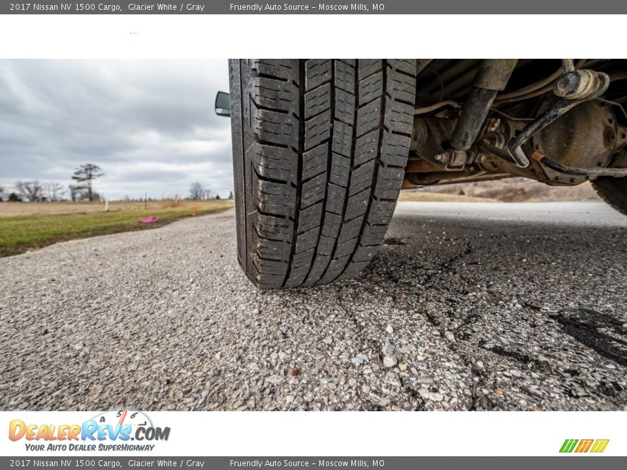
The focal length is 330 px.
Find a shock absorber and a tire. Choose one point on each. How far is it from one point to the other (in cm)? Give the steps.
Shock absorber: pixel (481, 100), depth ≈ 66.2 cm
Tire: pixel (317, 163), depth ≈ 55.7 cm
Gap in the image plane ≈ 36.5 cm
Depth gap = 66.2 - 55.7 = 10.5 cm
Distance = sqrt(gap in the image plane^2 + depth gap^2) = sqrt(36.5^2 + 10.5^2) = 38.0 cm
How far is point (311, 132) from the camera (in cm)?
53.8
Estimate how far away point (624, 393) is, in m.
0.454
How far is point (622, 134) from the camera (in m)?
0.843
